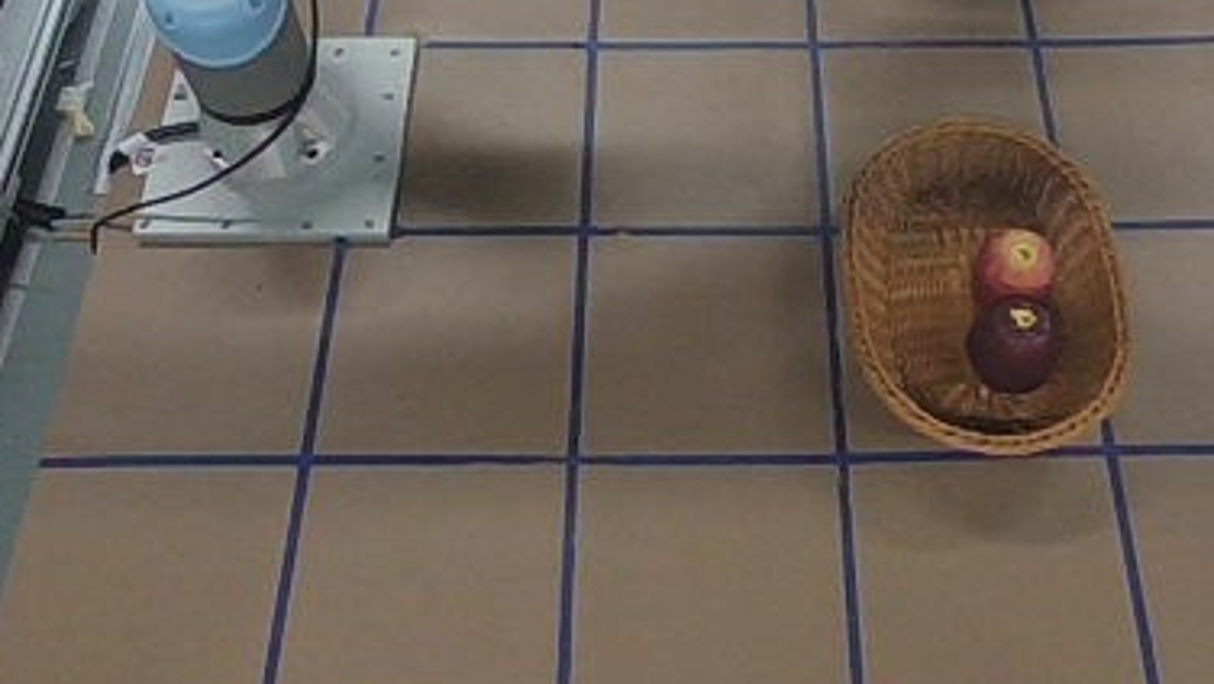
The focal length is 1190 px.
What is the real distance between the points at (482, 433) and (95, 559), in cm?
34.1
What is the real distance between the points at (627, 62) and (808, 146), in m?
0.221
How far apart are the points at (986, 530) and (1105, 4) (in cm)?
63.4
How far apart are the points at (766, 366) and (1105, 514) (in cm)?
32.3
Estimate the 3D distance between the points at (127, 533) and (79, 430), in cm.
11.6
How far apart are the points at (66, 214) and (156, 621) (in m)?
1.412
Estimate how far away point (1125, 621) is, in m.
0.986
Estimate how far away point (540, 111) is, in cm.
125.5
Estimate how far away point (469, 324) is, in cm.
113.1
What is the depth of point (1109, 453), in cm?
106.0
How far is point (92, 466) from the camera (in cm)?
105.9
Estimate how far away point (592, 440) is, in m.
1.070
